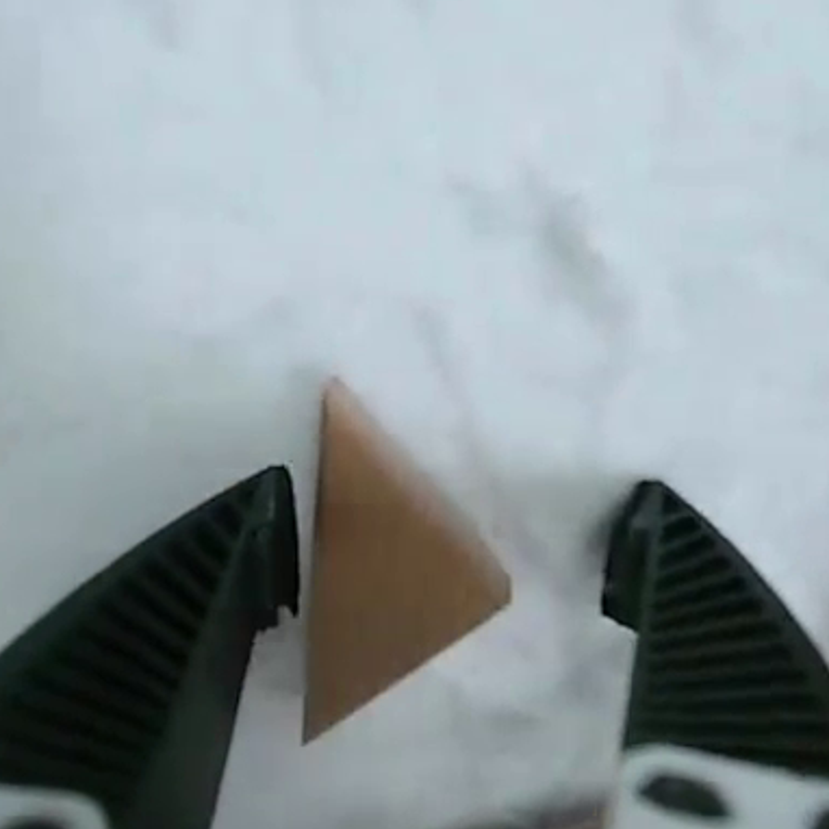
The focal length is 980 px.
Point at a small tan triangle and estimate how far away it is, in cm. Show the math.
Position in the image: (385, 571)
Opposite edges: (310, 560), (505, 573)
Apparent size = √((505 - 310)² + (573 - 560)²) = 195 px
Physical size ≈ 2.7 cm
Distance from the camera = focal length · physical size / apparent size = 980 · 2.7 / 195 = 13.6 cm
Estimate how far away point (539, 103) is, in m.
0.11
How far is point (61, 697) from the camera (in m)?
0.09
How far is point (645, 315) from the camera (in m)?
0.12
